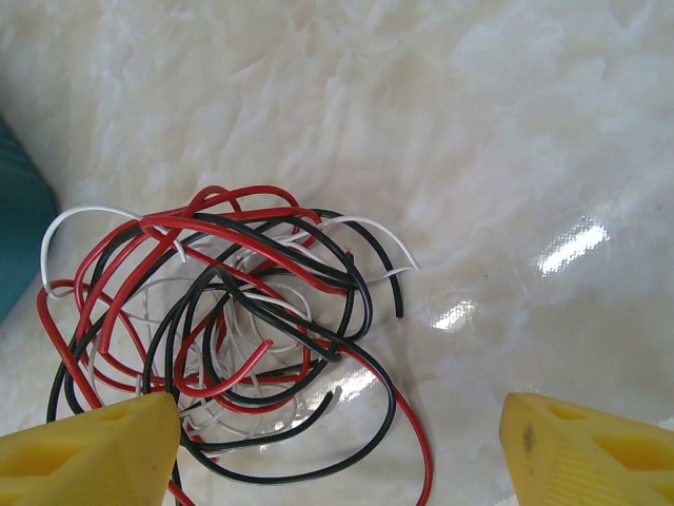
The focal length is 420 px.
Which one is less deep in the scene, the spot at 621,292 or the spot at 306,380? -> spot at 621,292
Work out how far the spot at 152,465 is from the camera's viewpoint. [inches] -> 3.2
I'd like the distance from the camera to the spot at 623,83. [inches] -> 6.2
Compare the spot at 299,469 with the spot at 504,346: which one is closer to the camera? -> spot at 504,346
